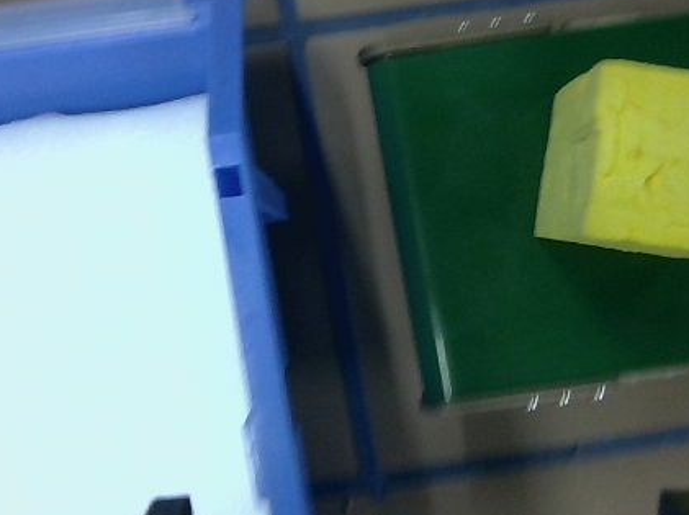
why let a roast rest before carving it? Resting helps the meat hold onto its juices when you cut it.
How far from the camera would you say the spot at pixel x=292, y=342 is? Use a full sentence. The spot at pixel x=292, y=342 has a depth from the camera of 0.39 m.
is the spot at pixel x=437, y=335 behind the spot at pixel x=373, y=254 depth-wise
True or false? False
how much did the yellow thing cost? can't tell from a photo
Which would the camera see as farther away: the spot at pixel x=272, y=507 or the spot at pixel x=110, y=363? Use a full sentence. Comparing the spot at pixel x=110, y=363 and the spot at pixel x=272, y=507, the more distant object is the spot at pixel x=110, y=363.
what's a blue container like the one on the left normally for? holding or carrying items
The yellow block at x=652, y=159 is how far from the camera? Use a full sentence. Along the camera's viewing axis, the yellow block at x=652, y=159 is 0.27 m out.
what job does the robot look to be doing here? probably block pick and place
